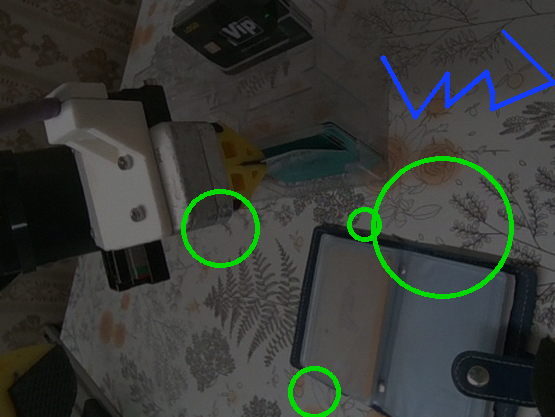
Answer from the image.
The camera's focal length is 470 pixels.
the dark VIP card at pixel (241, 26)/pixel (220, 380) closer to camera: The dark VIP card at pixel (241, 26)
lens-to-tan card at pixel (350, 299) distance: 308 millimetres
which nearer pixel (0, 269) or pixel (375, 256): Pixel (0, 269)
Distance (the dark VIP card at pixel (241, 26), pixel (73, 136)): 168 millimetres
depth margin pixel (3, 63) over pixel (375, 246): 356 millimetres
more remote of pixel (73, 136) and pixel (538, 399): Pixel (73, 136)
